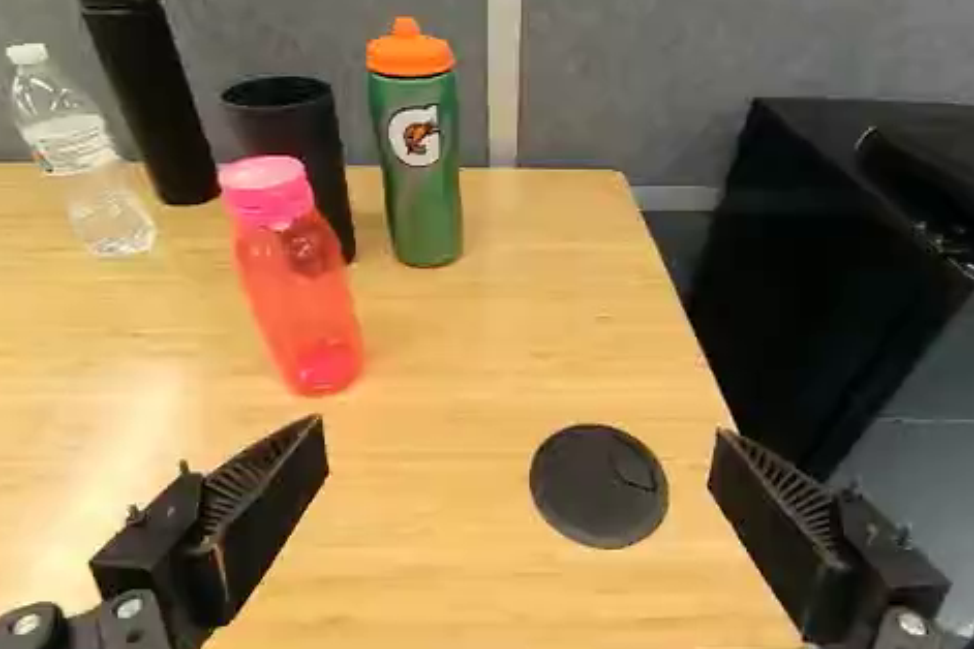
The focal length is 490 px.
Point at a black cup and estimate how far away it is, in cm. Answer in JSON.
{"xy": [286, 125], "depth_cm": 41.2}
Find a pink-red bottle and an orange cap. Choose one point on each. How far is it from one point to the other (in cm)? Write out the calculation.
Pink-red bottle: pixel (298, 282), depth ≈ 32.9 cm
Orange cap: pixel (410, 54), depth ≈ 40.5 cm
Gap across the image ≈ 20.2 cm
Depth gap = 40.5 − 32.9 = 7.6 cm
Straight-line distance = √(gap across the image² + depth gap²) = √(20.2² + 7.6²) = 21.6 cm
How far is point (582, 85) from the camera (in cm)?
69.3
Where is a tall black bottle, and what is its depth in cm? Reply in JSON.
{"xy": [149, 85], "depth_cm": 52.9}
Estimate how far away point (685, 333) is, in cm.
47.0
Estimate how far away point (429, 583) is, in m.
0.301
